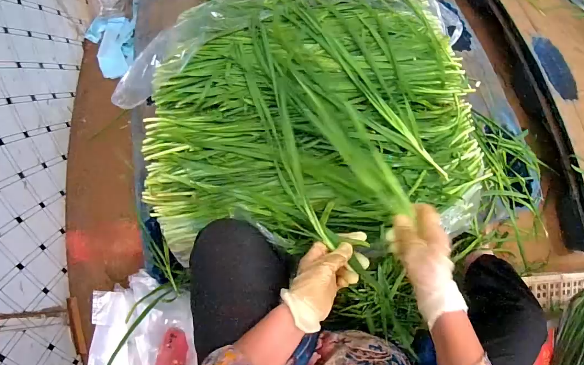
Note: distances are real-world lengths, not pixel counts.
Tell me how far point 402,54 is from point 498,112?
1.380 ft

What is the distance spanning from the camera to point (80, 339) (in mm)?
744

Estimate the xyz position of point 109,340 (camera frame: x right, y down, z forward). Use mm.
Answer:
(-368, 295, 541)

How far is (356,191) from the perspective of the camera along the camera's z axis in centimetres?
48.4

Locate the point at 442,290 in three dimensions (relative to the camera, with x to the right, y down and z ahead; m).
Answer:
(0.169, 0.119, 0.339)

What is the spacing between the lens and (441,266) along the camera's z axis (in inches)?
13.98

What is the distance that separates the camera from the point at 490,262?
61.6 cm

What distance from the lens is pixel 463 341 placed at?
0.309 m

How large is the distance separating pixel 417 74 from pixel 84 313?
1001mm

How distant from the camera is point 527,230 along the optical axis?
2.660 ft

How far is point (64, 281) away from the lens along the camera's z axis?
768mm

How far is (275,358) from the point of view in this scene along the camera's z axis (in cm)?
36.1

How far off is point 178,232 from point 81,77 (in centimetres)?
85.0

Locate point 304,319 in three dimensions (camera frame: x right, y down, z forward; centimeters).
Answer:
(1.2, 16.0, 37.6)

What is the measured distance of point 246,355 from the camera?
0.350 metres
